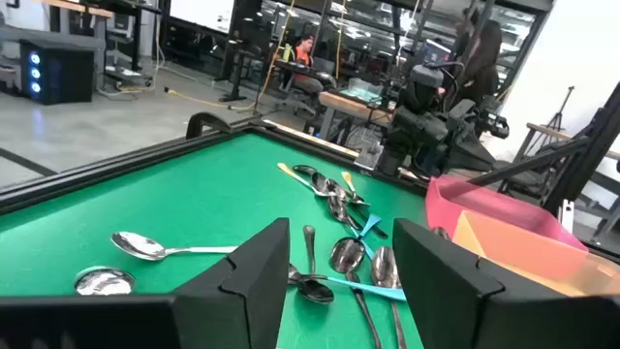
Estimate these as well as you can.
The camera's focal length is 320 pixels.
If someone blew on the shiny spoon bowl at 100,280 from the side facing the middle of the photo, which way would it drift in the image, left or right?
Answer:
left
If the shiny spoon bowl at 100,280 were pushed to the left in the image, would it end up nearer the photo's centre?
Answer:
no
